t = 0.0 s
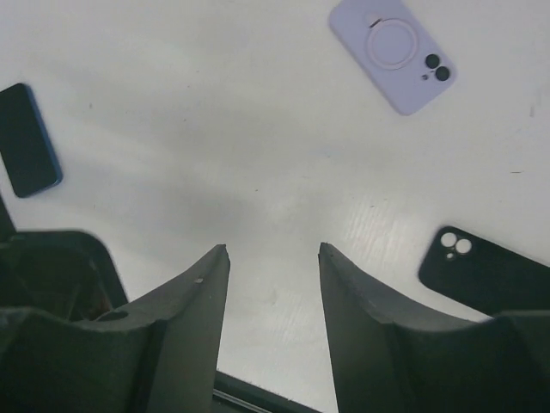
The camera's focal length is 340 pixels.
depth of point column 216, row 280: 0.12 m.
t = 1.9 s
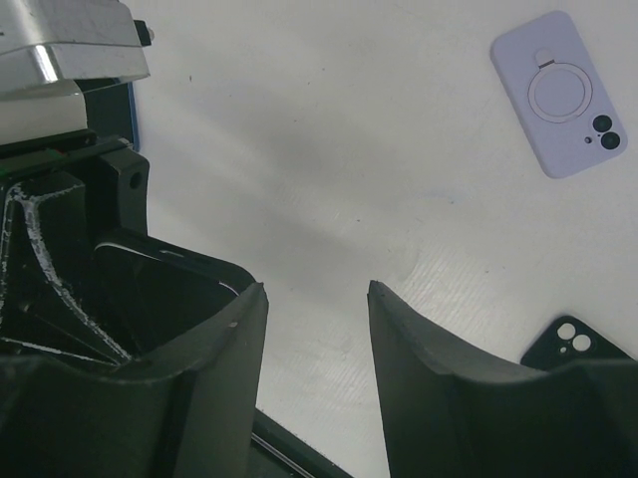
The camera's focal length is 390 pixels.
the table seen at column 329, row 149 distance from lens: 0.41 m.
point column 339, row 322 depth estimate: 0.41 m.
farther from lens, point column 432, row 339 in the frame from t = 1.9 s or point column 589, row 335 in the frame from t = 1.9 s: Point column 589, row 335 in the frame from t = 1.9 s.
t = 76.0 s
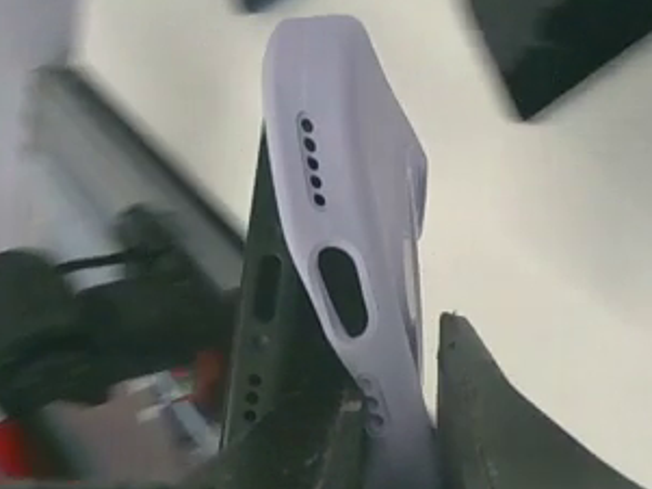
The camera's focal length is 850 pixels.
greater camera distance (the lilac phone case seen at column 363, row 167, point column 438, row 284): Point column 438, row 284.
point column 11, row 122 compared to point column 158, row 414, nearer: Point column 158, row 414.
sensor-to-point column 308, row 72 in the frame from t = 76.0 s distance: 0.11 m.
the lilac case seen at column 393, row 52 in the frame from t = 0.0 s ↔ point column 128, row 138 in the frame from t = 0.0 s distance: 0.34 m.
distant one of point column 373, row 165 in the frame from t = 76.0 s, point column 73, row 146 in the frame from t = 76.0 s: Point column 73, row 146 in the frame from t = 76.0 s.
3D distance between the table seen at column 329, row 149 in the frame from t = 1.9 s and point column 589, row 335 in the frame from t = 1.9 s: 0.31 m.
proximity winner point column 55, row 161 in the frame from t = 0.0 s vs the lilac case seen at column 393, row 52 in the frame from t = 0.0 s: The lilac case seen at column 393, row 52 in the frame from t = 0.0 s.
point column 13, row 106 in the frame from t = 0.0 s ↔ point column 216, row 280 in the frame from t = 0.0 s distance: 0.49 m.
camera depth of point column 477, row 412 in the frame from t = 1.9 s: 0.05 m.
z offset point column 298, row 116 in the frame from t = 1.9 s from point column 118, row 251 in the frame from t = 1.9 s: 0.26 m.
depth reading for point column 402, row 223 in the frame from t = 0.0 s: 0.39 m.
